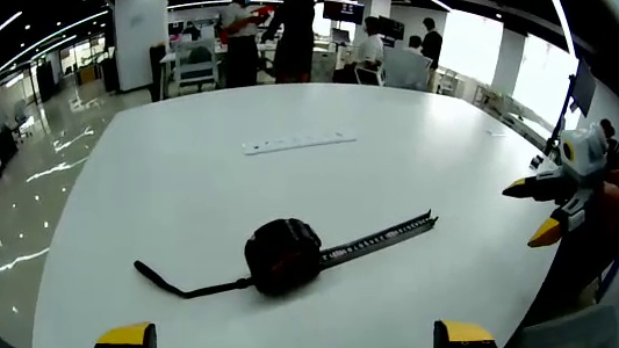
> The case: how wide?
8.8 cm
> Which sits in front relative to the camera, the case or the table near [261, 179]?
the case
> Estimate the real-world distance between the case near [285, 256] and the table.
23.0 cm
